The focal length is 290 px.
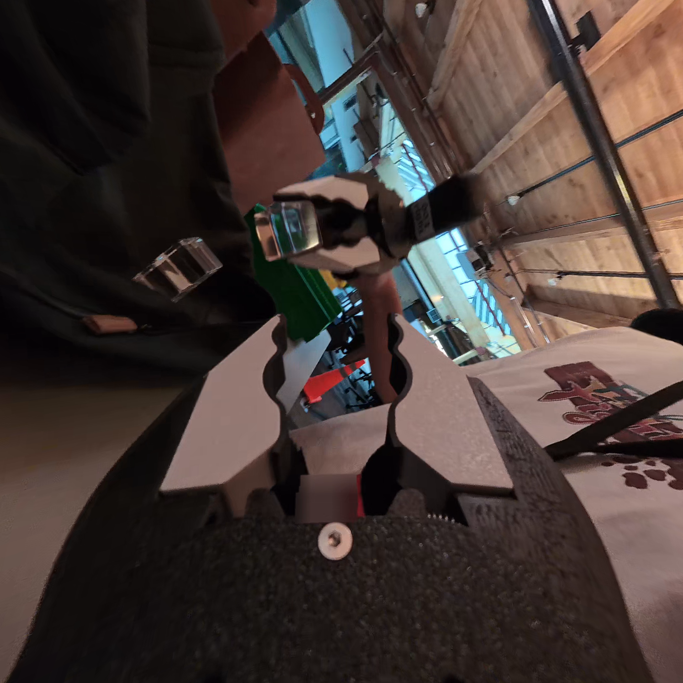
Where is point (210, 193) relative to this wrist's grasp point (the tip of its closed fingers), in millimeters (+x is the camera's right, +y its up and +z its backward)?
(-155, 160, -185)

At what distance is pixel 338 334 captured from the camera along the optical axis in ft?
4.99

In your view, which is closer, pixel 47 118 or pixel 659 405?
pixel 47 118

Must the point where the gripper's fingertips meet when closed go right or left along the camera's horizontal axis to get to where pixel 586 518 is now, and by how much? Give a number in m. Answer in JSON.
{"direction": "right", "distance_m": 0.049}

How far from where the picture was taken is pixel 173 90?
0.834 ft

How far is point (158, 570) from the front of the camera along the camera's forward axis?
0.05 m

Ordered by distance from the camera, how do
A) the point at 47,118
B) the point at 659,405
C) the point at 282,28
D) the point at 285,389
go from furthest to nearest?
1. the point at 282,28
2. the point at 285,389
3. the point at 659,405
4. the point at 47,118

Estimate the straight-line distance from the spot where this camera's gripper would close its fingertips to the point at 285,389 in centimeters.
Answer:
37.1

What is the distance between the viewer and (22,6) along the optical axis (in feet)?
0.38

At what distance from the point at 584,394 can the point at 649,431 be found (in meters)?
0.06

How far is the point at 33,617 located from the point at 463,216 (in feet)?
1.27

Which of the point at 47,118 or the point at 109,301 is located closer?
the point at 47,118

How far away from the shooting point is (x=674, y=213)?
6.586 ft

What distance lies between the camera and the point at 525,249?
4.53m

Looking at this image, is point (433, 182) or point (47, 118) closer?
point (47, 118)

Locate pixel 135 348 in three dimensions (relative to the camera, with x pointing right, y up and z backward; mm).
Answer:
(-147, -5, -205)

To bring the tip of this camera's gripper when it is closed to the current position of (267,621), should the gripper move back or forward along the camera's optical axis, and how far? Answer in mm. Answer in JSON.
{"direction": "back", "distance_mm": 112}

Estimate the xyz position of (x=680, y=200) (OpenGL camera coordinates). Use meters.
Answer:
(2.521, 1.047, -2.132)

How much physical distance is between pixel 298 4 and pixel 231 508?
7242 mm

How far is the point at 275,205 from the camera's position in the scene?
0.709 feet

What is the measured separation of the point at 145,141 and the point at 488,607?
369 millimetres

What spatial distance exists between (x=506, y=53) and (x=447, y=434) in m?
4.40

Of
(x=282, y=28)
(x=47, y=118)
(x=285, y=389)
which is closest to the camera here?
(x=47, y=118)

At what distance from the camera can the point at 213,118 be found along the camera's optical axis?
306 millimetres

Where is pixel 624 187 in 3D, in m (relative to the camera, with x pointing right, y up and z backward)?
(2.004, 1.089, -2.029)

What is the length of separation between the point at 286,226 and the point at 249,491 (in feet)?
0.65

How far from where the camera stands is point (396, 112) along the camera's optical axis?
4.83m
